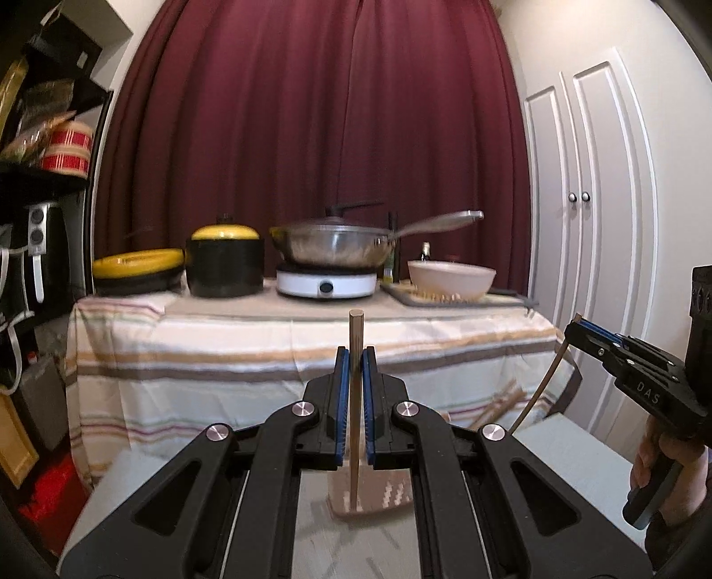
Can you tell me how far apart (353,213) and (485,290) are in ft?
1.742

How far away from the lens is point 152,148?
0.735 meters

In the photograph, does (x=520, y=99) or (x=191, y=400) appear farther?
(x=520, y=99)

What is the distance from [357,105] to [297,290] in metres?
0.761

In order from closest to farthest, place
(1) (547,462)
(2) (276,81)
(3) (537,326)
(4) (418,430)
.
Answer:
(4) (418,430)
(1) (547,462)
(3) (537,326)
(2) (276,81)

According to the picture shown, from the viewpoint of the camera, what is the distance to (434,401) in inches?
21.01

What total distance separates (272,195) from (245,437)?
974 millimetres

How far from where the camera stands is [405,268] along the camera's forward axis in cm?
101.5

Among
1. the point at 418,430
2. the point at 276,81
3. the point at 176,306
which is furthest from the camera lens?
the point at 276,81

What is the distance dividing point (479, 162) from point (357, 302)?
2.749 ft

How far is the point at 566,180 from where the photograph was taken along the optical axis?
79.7 cm

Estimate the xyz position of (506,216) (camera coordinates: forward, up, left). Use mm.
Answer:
(915, 279, -577)

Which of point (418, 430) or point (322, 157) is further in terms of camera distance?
point (322, 157)

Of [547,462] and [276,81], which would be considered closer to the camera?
[547,462]

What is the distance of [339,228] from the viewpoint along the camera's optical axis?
54.9cm

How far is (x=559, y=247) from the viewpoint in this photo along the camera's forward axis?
88.4 centimetres

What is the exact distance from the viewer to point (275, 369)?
1.523 ft

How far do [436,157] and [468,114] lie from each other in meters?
0.290

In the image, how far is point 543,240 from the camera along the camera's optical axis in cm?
97.4

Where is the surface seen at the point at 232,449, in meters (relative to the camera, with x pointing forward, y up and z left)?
(0.063, -0.045, 0.035)

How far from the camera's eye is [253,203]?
3.062ft

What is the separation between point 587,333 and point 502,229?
0.899 metres

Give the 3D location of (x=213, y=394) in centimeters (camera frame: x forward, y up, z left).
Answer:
(45.4, -20.4, 27.6)
